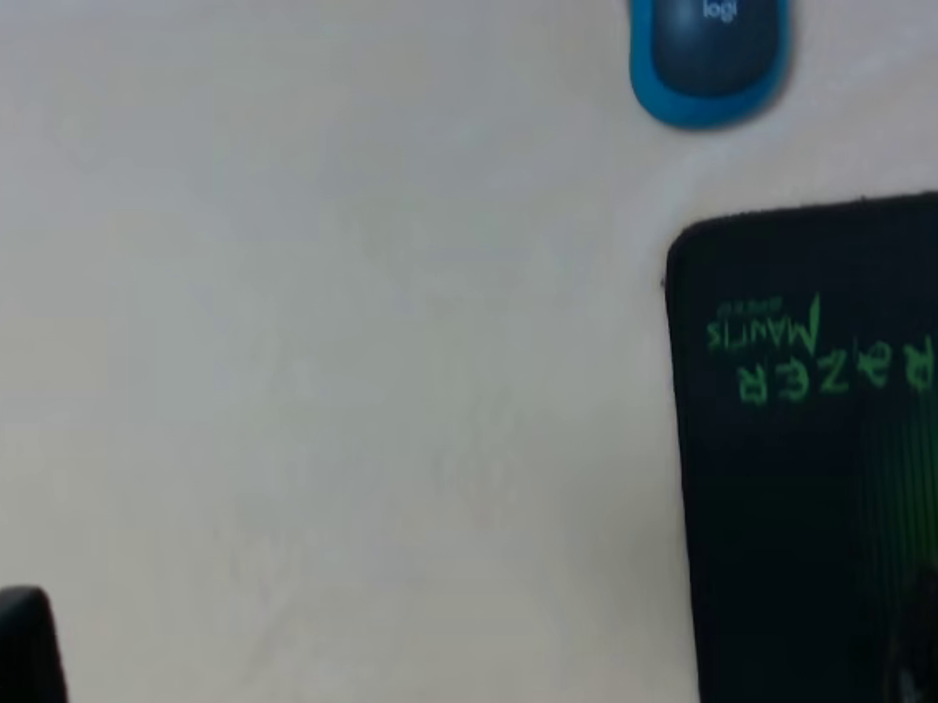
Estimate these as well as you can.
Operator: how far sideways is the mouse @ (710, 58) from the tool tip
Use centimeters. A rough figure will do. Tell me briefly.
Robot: 9 cm right or so.
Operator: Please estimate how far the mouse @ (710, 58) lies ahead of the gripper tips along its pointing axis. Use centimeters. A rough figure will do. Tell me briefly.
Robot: Around 25 cm forward.
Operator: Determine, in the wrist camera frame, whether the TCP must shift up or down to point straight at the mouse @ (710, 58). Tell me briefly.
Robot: Needs to go up.
